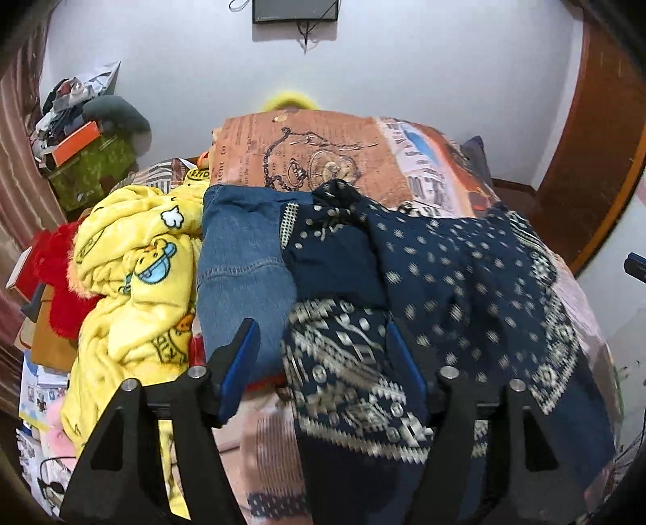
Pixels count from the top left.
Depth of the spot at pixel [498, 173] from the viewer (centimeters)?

About 150.7 cm.

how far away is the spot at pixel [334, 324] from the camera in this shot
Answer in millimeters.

About 213 mm.

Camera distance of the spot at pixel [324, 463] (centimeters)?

About 17.8 cm.

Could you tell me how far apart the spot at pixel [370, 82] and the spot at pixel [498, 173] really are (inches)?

About 49.3 in.

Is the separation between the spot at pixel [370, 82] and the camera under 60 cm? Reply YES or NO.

NO.

